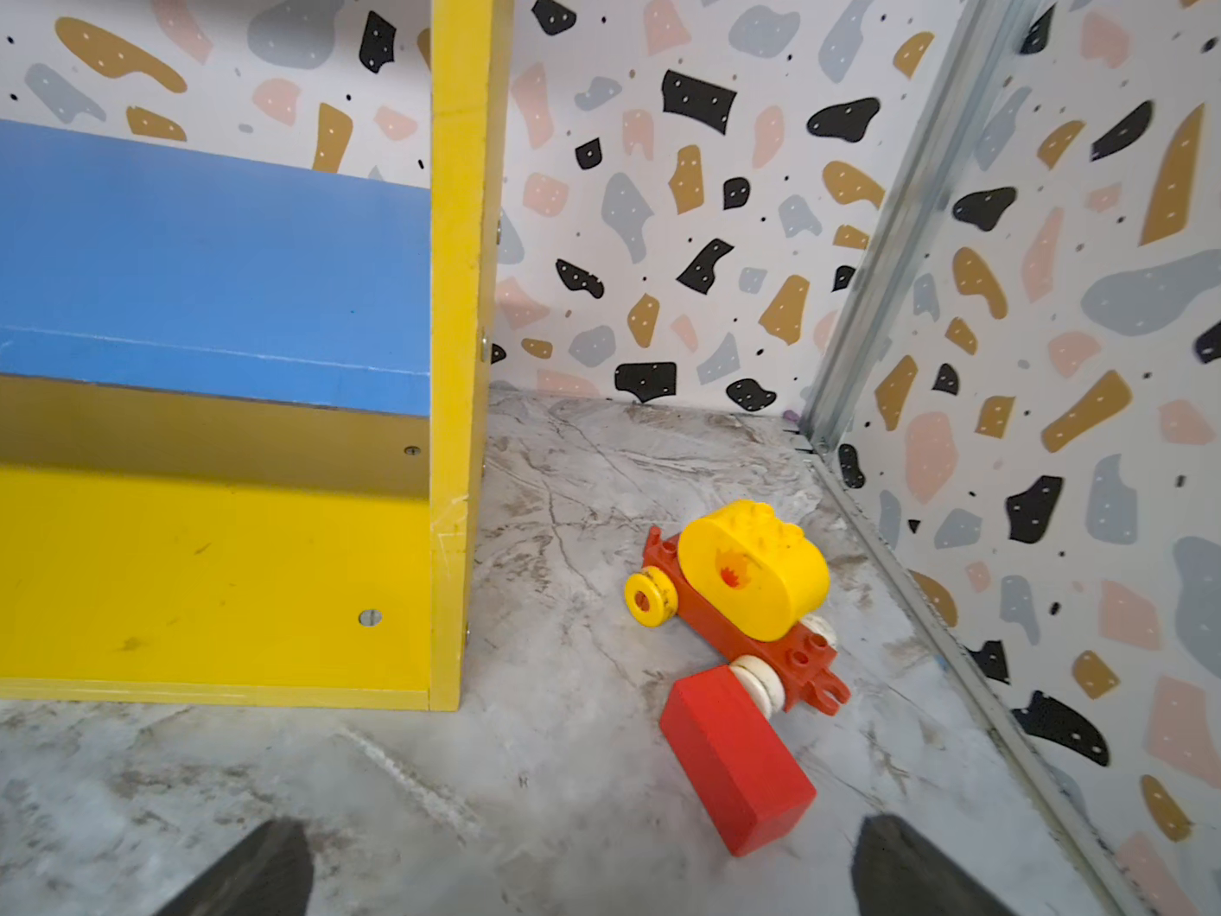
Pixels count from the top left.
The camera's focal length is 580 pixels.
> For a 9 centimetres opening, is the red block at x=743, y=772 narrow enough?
Yes.
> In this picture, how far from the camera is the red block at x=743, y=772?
The depth is 21.4 centimetres.
